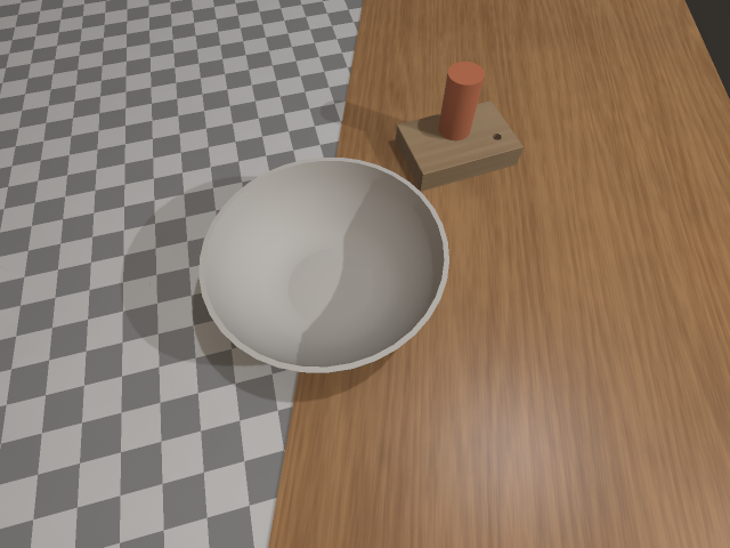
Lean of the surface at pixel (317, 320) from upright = 88°
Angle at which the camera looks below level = 61°
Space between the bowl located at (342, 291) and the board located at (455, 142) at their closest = 4.1 cm
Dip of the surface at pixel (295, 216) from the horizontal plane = 47°
